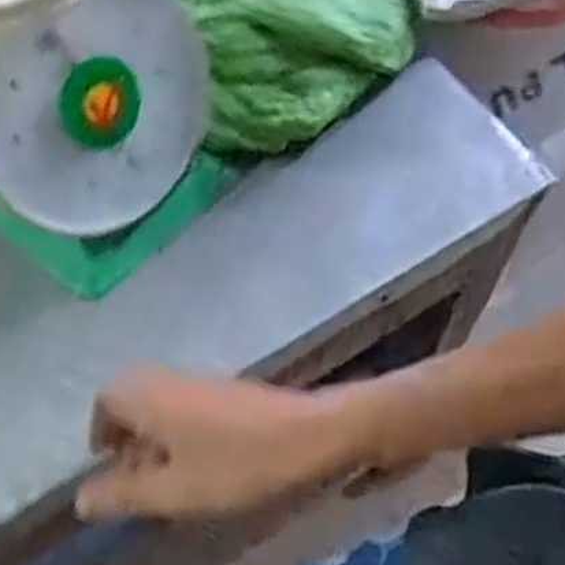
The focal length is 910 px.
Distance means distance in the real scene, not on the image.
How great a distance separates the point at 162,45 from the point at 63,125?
102 mm

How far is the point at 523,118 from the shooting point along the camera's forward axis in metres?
0.997

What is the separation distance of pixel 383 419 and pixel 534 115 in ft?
2.093

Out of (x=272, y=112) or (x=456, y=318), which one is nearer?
(x=272, y=112)

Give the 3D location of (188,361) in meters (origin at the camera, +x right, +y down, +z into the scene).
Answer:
(-0.074, 0.062, 0.713)

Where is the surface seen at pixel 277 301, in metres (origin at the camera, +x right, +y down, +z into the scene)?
(-0.005, 0.015, 0.754)

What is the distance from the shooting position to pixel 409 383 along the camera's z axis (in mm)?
453

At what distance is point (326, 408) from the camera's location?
0.468m

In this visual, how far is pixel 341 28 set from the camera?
2.470ft

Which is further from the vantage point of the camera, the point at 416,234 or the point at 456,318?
the point at 456,318

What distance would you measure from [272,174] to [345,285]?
0.368ft

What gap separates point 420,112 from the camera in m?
0.784

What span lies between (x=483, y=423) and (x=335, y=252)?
34.3 cm

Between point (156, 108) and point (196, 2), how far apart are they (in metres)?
0.136

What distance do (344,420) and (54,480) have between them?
27.4 centimetres

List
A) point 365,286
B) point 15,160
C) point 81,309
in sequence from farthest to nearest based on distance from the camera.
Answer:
point 365,286
point 81,309
point 15,160

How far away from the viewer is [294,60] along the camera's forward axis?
29.43 inches

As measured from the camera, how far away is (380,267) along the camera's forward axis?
783mm

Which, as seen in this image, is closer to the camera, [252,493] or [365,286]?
[252,493]

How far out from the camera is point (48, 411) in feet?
2.169

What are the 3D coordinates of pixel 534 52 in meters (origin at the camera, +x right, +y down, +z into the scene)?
(0.271, -0.247, 0.974)

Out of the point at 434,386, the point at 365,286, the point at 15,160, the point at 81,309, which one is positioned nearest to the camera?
the point at 434,386

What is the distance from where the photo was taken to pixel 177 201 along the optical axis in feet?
2.411
